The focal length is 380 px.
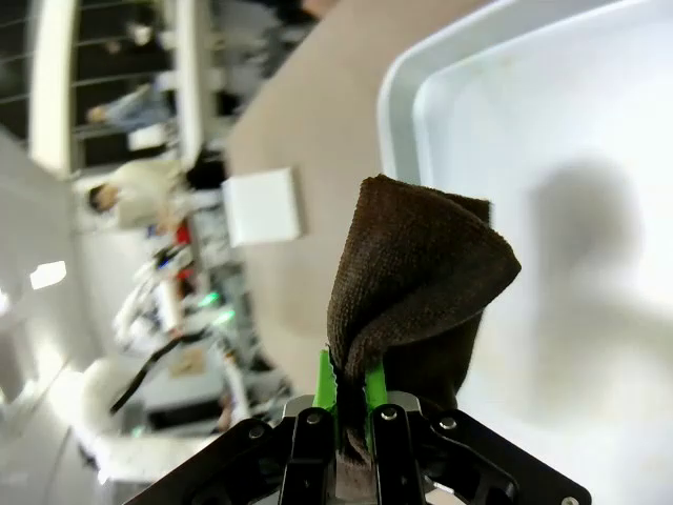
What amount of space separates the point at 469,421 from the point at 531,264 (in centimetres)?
15.5

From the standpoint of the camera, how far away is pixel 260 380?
7.700 feet

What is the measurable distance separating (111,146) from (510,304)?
5.44 metres

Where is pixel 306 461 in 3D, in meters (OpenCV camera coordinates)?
(-0.008, 0.053, 0.092)

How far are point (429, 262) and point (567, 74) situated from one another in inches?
5.73

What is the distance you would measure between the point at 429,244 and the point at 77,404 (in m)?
0.97

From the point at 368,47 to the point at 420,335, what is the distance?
305 mm

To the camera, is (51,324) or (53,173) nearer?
(51,324)

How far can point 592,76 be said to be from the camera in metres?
0.15

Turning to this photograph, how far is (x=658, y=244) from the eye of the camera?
0.14 metres

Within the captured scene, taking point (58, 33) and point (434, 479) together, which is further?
point (58, 33)

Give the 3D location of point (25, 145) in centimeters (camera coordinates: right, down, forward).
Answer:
(-376.2, -137.8, 339.4)

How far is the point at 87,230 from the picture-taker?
13.974 feet

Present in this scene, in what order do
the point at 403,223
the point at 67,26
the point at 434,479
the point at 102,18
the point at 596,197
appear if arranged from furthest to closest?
1. the point at 102,18
2. the point at 67,26
3. the point at 596,197
4. the point at 403,223
5. the point at 434,479

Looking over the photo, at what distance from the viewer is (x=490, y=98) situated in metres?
0.22

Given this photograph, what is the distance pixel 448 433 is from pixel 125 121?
4.13m

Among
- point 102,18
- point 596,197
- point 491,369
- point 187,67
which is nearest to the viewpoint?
point 596,197

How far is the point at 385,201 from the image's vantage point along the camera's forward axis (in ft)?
0.44

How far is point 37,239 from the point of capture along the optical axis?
305.1 cm

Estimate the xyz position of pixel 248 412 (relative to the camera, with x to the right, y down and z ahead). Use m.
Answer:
(-0.561, 0.972, 2.270)

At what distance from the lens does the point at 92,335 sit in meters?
4.26

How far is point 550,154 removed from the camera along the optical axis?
193 mm
